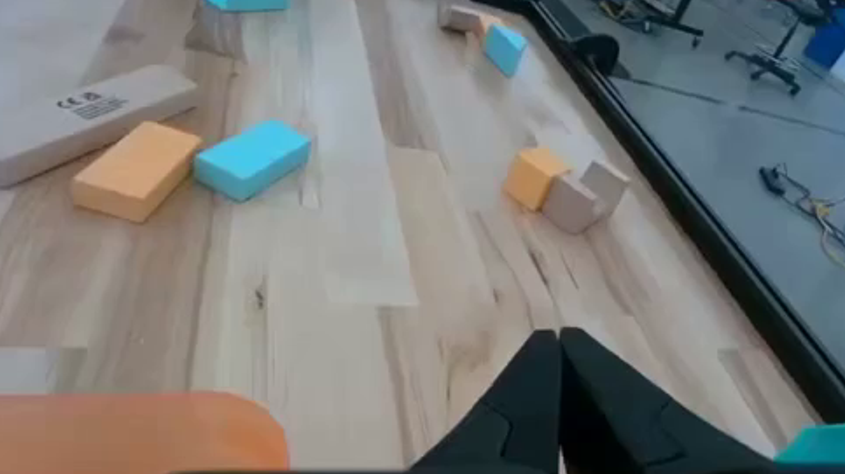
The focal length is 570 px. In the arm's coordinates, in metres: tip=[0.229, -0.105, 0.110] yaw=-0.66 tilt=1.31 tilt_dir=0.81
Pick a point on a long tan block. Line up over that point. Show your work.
Long tan block: pixel (9, 146)
Going straight down, the gripper lands: below the image
Error right in the image ~ -0.208 m
Error up in the image ~ 0.157 m
Image right, in the arm's axes = (cos(yaw), sin(yaw)) = (cos(-0.66), sin(-0.66)) = (0.790, -0.613)
Image up, in the arm's axes = (-sin(yaw), cos(yaw)) = (0.613, 0.790)
Move = error right * image right + error up * image up = -0.208 * (0.790, -0.613) + 0.157 * (0.613, 0.790) = (-0.068, 0.252) m
Target = tip + move = (0.229, -0.105) + (-0.068, 0.252) = (0.161, 0.147) m
Length of the move = sqrt((-0.068)**2 + 0.252**2) = 0.261 m
Lined up to begin with (within 0.02 m)? 0.261 >= 0.02, so no
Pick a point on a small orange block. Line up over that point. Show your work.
Small orange block: pixel (537, 167)
Going straight down, the gripper lands: below the image
Error right in the image ~ 0.047 m
Error up in the image ~ 0.259 m
Image right, in the arm's axes = (cos(yaw), sin(yaw)) = (cos(-0.66), sin(-0.66)) = (0.790, -0.613)
Image up, in the arm's axes = (-sin(yaw), cos(yaw)) = (0.613, 0.790)
Move = error right * image right + error up * image up = 0.047 * (0.790, -0.613) + 0.259 * (0.613, 0.790) = (0.196, 0.176) m
Target = tip + move = (0.229, -0.105) + (0.196, 0.176) = (0.425, 0.071) m
Length of the move = sqrt(0.196**2 + 0.176**2) = 0.263 m
Lined up to begin with (within 0.02 m)? 0.263 >= 0.02, so no
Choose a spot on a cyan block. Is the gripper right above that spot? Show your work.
Cyan block: pixel (242, 165)
Going straight down, the gripper lands: below the image
Error right in the image ~ -0.116 m
Error up in the image ~ 0.187 m
Image right, in the arm's axes = (cos(yaw), sin(yaw)) = (cos(-0.66), sin(-0.66)) = (0.790, -0.613)
Image up, in the arm's axes = (-sin(yaw), cos(yaw)) = (0.613, 0.790)
Move = error right * image right + error up * image up = -0.116 * (0.790, -0.613) + 0.187 * (0.613, 0.790) = (0.023, 0.219) m
Target = tip + move = (0.229, -0.105) + (0.023, 0.219) = (0.252, 0.114) m
Length of the move = sqrt(0.023**2 + 0.219**2) = 0.220 m
Lined up (within 0.02 m)? 0.220 >= 0.02, so no
